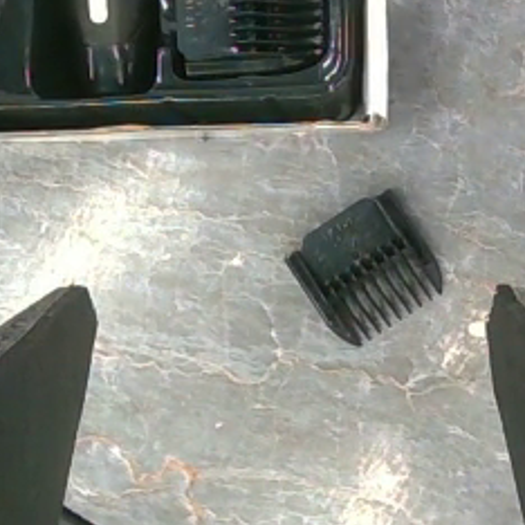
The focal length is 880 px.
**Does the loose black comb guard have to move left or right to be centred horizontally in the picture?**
left

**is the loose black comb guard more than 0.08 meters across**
no

